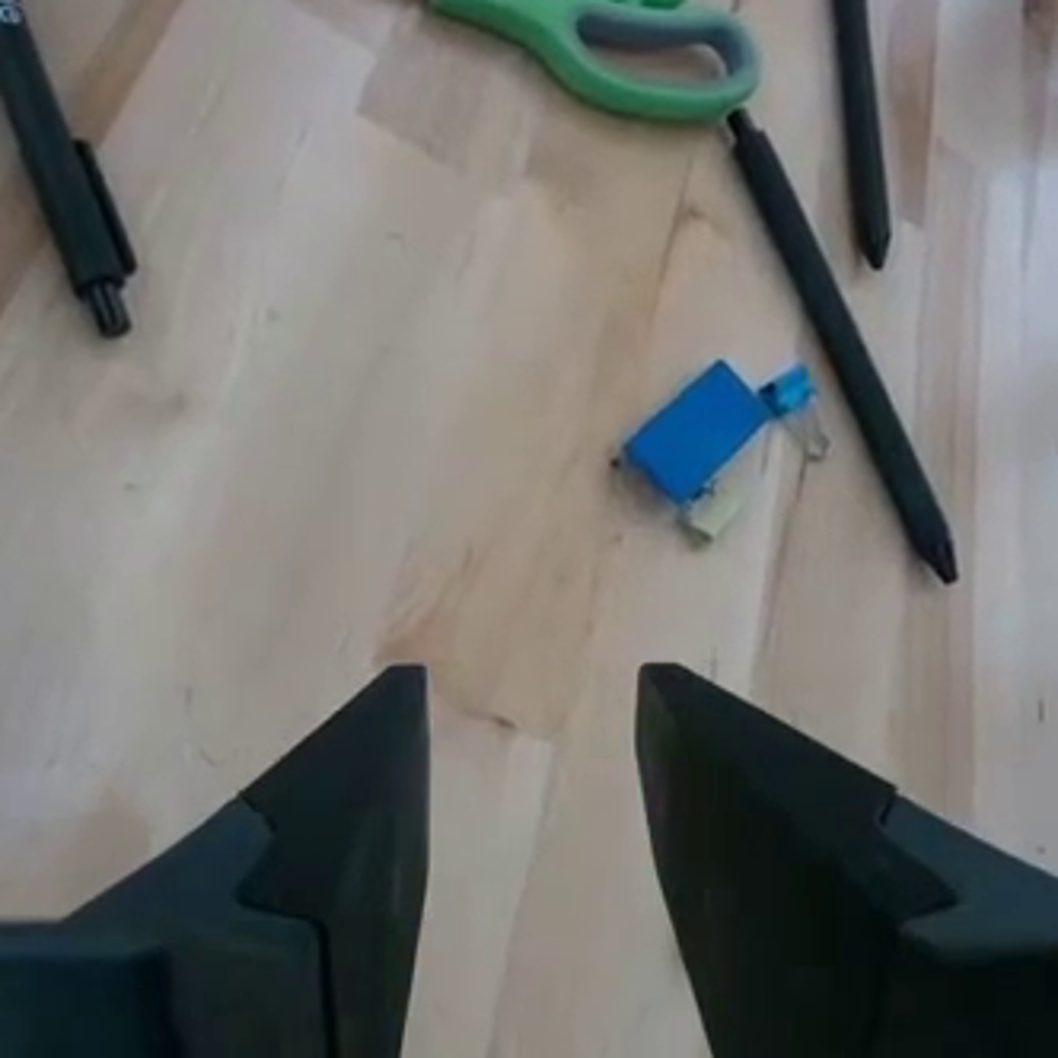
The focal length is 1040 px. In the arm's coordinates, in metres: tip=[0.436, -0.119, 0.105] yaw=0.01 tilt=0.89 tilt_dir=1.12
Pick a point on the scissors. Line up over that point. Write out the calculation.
Scissors: pixel (594, 20)
Going straight down, the gripper lands at: (256, 819)
Error right in the image ≈ 0.070 m
Error up in the image ≈ 0.210 m
Image right, in the arm's axes = (cos(yaw), sin(yaw)) = (cos(0.01), sin(0.01)) = (1.000, 0.010)
Image up, in the arm's axes = (-sin(yaw), cos(yaw)) = (-0.010, 1.000)
Move = error right · image right + error up · image up = 0.070 · (1.000, 0.010) + 0.210 · (-0.010, 1.000) = (0.068, 0.211) m
New position = tip + move = (0.436, -0.119) + (0.068, 0.211) = (0.504, 0.092) m
Distance to move = √(0.068² + 0.211²) = 0.222 m
Lined up before moving (within 0.02 m)? 0.222 ≥ 0.02, so no
